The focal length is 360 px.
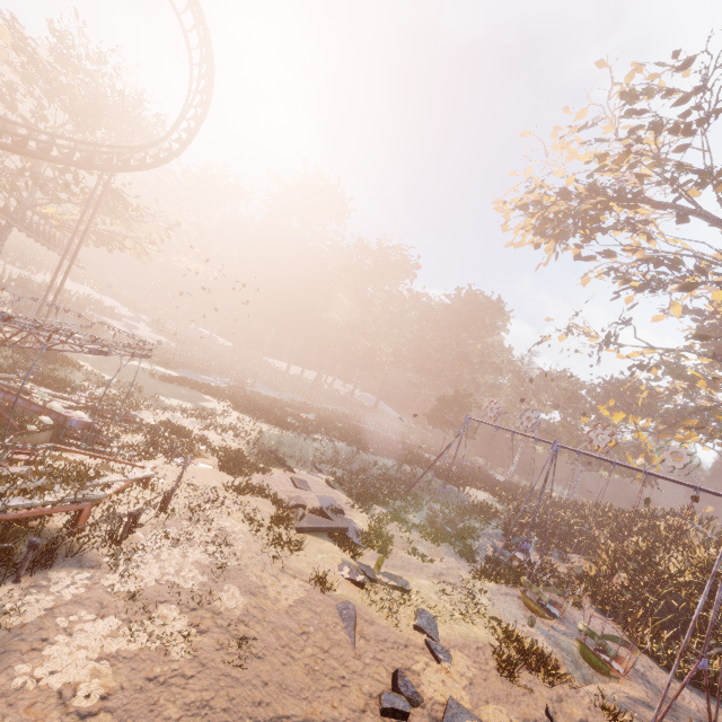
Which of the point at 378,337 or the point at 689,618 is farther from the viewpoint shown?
the point at 378,337

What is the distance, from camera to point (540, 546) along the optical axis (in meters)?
22.2

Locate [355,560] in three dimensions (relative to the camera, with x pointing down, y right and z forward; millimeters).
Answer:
(6580, -168, 11930)

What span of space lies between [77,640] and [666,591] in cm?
1984

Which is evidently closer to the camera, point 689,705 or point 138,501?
point 138,501

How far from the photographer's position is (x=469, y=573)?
46.3 ft

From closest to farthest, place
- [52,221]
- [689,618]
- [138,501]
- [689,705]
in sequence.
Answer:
[138,501]
[689,705]
[689,618]
[52,221]

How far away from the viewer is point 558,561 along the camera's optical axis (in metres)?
21.7

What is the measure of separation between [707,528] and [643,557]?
11684mm

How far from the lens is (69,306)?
115 feet

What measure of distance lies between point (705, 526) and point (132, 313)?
212 feet

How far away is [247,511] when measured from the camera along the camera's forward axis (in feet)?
39.1

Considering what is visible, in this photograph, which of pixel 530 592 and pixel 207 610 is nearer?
pixel 207 610

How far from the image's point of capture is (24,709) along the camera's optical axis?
4289mm

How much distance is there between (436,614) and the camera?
10.5m

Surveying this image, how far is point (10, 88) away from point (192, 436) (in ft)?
78.0

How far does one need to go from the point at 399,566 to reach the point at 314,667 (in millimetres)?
6319

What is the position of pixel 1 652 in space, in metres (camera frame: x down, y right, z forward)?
(3.89, -4.80, 4.82)

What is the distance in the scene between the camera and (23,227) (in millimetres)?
27250

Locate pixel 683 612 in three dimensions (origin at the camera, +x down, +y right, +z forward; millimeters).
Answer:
(9984, 12811, 14359)

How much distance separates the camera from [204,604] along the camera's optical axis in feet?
23.1

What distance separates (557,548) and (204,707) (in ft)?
78.0

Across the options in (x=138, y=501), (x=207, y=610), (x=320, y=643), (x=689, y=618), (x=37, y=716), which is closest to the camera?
(x=37, y=716)
